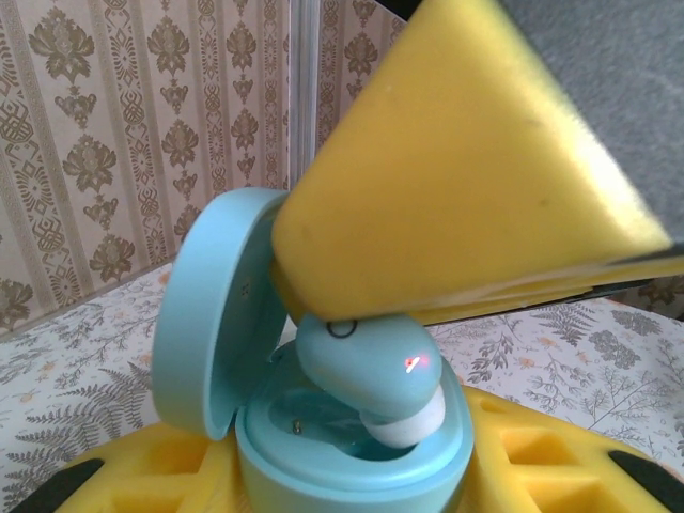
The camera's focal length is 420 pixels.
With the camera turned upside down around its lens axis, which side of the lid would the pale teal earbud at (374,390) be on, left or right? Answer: Left.
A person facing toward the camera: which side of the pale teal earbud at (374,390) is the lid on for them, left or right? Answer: Right.
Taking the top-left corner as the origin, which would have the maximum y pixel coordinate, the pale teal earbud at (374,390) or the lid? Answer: The pale teal earbud.
